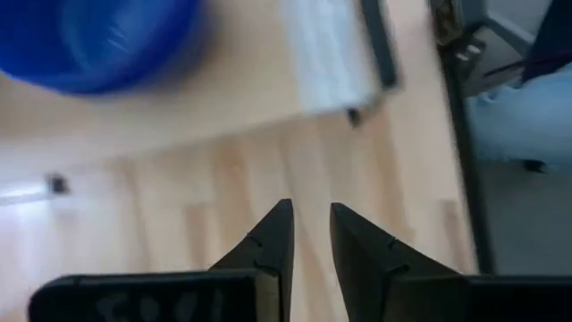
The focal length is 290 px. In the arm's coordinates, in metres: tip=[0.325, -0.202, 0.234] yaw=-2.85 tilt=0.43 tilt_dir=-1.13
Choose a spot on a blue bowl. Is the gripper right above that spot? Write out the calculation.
Blue bowl: pixel (82, 46)
Spot straight below the gripper: (311, 195)
Offset right in the picture ≈ -0.141 m
Offset up in the picture ≈ 0.097 m
Picture right, in the arm's axes = (cos(yaw), sin(yaw)) = (cos(-2.85), sin(-2.85)) = (-0.958, -0.287)
Picture up, in the arm's axes = (-sin(yaw), cos(yaw)) = (0.287, -0.958)
Move = offset right × picture right + offset up × picture up = -0.141 × (-0.958, -0.287) + 0.097 × (0.287, -0.958) = (0.163, -0.052) m
New position = tip + move = (0.325, -0.202) + (0.163, -0.052) = (0.488, -0.254) m
Distance to move = √(0.163² + (-0.052)²) = 0.171 m
Lined up (within 0.02 m)? 0.171 ≥ 0.02, so no
